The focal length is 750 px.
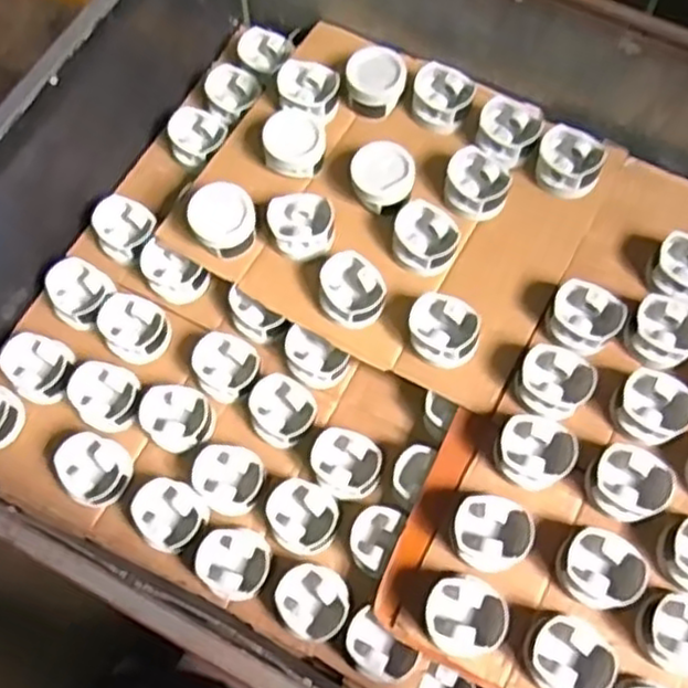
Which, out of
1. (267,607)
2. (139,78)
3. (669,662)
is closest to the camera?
(669,662)

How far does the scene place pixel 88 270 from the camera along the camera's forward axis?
0.922 metres

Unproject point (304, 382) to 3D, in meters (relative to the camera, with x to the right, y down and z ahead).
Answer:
(-0.047, 0.046, 0.889)

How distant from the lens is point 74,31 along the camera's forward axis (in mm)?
805

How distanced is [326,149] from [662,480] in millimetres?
548

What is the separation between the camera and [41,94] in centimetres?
79.3

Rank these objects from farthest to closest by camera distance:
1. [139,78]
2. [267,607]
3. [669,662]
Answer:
[139,78] > [267,607] > [669,662]

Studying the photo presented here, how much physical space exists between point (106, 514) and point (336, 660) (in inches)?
11.84

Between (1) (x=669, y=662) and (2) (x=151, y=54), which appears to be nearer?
(1) (x=669, y=662)

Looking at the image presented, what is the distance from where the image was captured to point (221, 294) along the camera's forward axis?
92.7 centimetres

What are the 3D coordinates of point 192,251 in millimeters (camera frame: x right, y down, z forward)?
(-183, -112, 914)

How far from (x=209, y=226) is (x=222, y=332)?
12.5 cm

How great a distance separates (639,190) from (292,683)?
688mm

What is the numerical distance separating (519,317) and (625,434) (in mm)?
171

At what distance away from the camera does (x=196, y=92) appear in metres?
1.044

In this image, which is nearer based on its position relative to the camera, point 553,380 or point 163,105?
point 553,380

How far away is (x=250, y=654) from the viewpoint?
588mm

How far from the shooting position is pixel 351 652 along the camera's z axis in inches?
30.42

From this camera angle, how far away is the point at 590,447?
78.2 centimetres

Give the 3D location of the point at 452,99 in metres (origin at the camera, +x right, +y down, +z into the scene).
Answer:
(0.135, -0.305, 0.942)

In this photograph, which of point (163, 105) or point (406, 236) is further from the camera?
point (163, 105)

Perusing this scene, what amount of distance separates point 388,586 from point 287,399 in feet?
0.771

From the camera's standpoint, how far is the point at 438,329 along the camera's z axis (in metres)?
0.832
